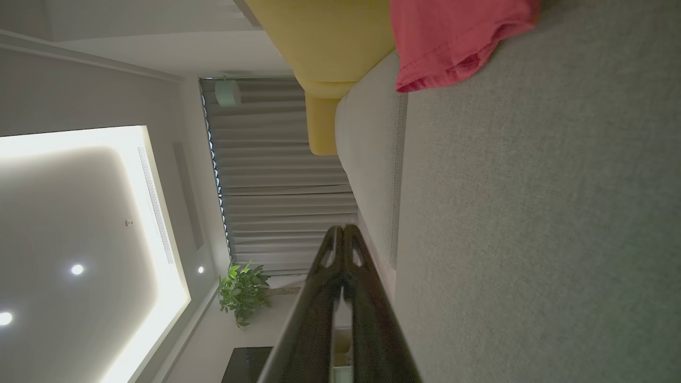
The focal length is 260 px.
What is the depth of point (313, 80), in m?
1.420
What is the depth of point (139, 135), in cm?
262.1
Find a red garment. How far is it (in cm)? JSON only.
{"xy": [450, 32], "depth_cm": 17.1}
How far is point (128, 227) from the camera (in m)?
2.596
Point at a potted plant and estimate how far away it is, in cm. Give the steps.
Location: (242, 289)
Edges: (220, 296), (265, 294)
Size in the image = sqrt((265 - 220)^2 + (296 - 294)^2) = 45 px
Physical size: about 56.9 cm
Distance = focal length * physical size / size in the image = 260 * 56.9 / 45 = 328.8 cm
